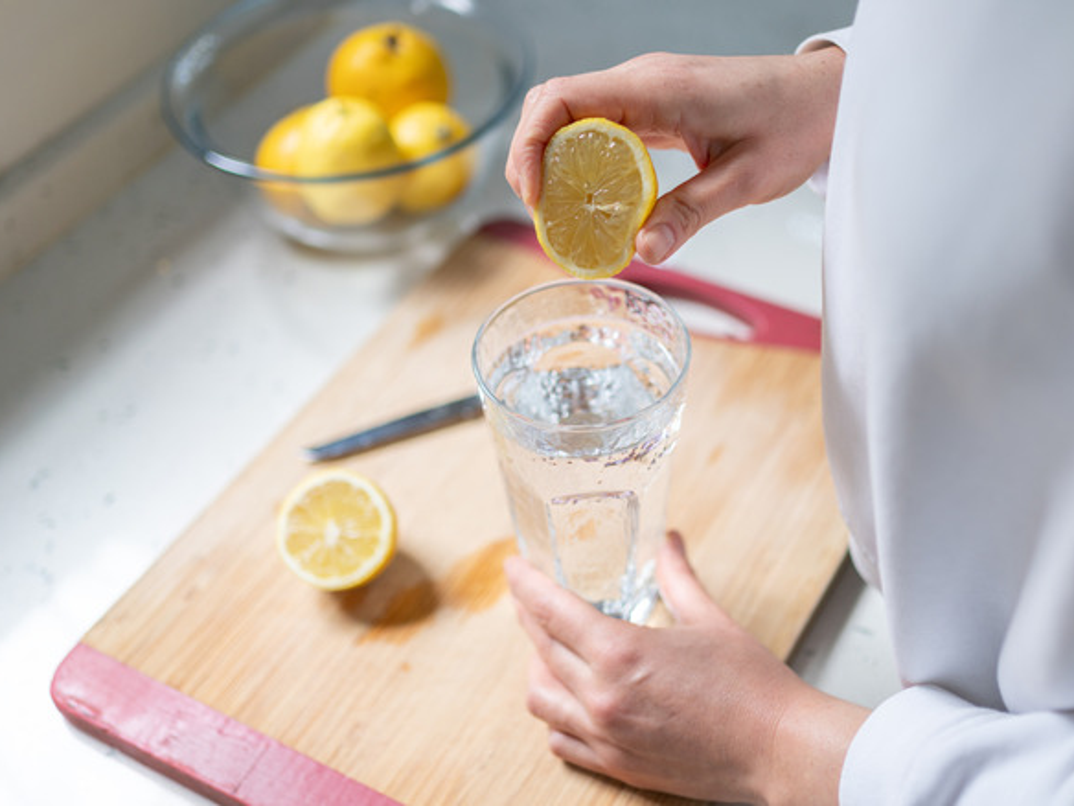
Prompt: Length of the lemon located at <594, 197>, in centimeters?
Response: 6.1 centimeters.

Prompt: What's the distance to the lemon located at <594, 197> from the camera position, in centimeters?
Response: 63.1 centimeters.

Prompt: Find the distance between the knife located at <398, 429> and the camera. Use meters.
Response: 0.791 meters.

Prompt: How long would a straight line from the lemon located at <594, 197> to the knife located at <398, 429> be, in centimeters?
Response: 21.3 centimeters.

